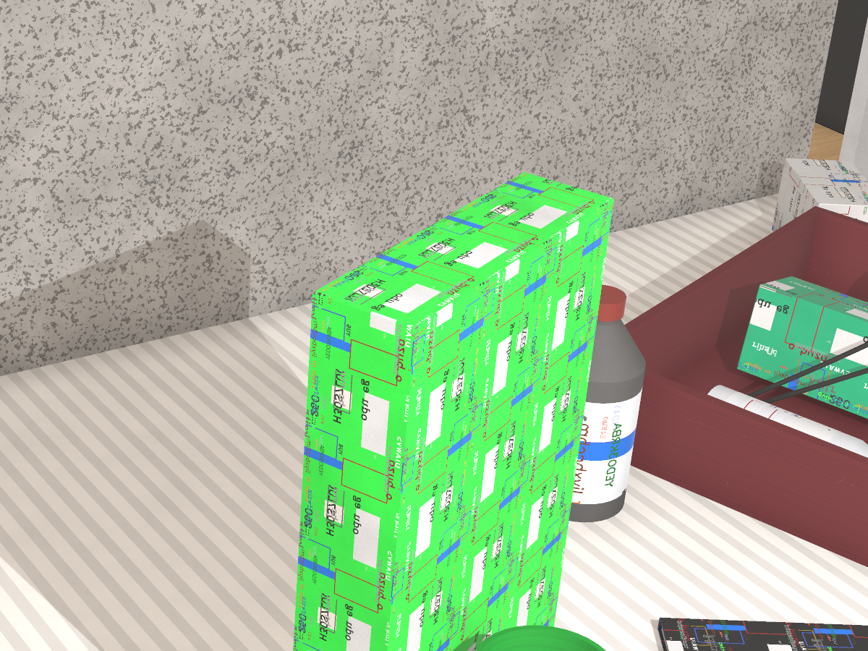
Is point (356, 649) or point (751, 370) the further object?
point (751, 370)

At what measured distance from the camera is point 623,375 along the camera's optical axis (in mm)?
1126

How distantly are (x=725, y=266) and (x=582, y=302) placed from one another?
0.540m

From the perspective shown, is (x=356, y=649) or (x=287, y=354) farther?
(x=287, y=354)

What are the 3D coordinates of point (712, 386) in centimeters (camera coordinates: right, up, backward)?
(22.4, -4.9, -135.9)

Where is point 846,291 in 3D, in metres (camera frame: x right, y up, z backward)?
(0.374, 0.031, -1.532)

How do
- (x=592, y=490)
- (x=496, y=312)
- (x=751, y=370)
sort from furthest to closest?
1. (x=751, y=370)
2. (x=592, y=490)
3. (x=496, y=312)

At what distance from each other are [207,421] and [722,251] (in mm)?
588

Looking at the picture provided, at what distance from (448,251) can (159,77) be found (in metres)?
0.529

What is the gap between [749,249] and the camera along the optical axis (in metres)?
1.430

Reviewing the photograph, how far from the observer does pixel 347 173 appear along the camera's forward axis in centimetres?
140.5

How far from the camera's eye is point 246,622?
3.410 ft

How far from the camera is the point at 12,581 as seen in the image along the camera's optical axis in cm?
105.7

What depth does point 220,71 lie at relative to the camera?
1.290 m

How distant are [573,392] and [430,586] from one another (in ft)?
0.484

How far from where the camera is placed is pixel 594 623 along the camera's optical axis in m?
1.067

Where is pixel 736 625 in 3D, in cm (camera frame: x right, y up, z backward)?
(19.0, -18.9, -106.2)

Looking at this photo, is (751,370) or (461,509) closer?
(461,509)

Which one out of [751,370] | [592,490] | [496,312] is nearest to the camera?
[496,312]

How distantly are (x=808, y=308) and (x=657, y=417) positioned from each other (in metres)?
0.186

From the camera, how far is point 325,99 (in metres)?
1.360

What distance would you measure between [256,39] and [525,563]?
54.3 centimetres

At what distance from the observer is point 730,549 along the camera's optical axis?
3.792ft
